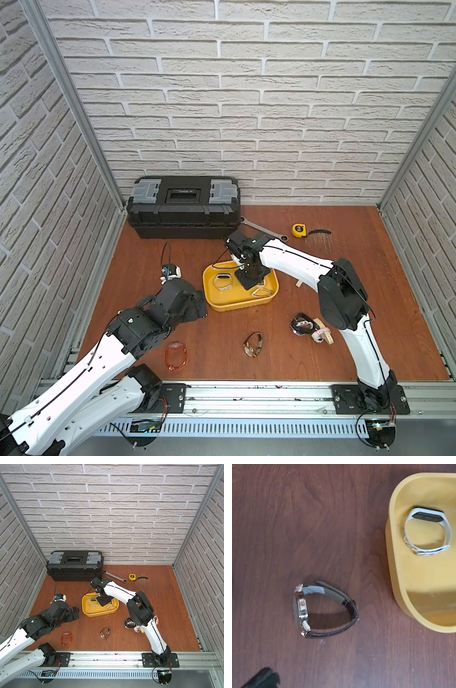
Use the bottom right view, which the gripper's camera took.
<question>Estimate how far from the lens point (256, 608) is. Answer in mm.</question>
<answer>252</answer>
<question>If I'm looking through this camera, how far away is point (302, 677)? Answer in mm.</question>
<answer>246</answer>
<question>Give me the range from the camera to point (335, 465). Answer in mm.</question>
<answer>281</answer>
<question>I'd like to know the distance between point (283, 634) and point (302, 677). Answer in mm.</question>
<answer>46</answer>
